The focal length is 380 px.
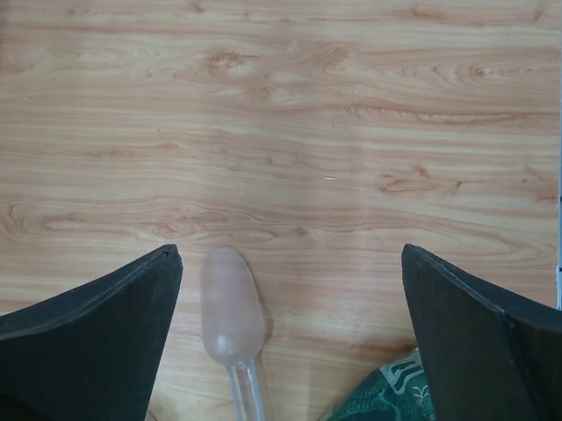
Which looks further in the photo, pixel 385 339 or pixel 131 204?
pixel 131 204

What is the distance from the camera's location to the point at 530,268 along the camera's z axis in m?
0.375

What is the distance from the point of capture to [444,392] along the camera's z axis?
0.107m

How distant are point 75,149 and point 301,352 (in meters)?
0.335

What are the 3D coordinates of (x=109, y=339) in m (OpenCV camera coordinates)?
(-0.042, 0.032, 0.094)

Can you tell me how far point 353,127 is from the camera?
0.402 metres

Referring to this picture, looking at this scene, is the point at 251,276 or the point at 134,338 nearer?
the point at 134,338

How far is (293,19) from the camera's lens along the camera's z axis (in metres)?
0.417

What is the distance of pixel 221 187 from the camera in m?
0.410

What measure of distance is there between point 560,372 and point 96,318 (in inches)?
3.66

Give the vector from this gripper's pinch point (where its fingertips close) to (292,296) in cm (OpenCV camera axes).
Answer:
(0.9, 7.3, 24.5)

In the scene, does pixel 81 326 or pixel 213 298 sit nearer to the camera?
pixel 81 326

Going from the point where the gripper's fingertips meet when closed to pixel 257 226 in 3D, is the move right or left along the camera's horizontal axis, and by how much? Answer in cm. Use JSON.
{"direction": "left", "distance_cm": 2.8}

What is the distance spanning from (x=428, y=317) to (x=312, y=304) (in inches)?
11.05

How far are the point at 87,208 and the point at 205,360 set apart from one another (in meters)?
0.211

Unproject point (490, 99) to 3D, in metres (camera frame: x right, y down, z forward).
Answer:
(0.223, -0.118, 0.391)

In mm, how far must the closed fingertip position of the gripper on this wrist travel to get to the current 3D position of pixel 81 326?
82

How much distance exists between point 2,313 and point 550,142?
619 millimetres

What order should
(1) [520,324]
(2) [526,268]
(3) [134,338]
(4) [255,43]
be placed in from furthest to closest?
(4) [255,43], (2) [526,268], (3) [134,338], (1) [520,324]

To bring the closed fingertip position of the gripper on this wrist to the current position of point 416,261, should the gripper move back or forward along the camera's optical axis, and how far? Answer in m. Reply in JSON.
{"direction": "back", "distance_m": 0.019}

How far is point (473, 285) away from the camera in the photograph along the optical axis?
97 mm

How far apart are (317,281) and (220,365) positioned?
0.441 ft

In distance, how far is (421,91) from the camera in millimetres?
398

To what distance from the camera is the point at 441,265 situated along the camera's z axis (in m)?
0.113

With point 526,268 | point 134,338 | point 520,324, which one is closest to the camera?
point 520,324

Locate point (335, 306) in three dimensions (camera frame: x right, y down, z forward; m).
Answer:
(0.057, 0.100, 0.390)

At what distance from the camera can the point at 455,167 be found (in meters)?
0.389
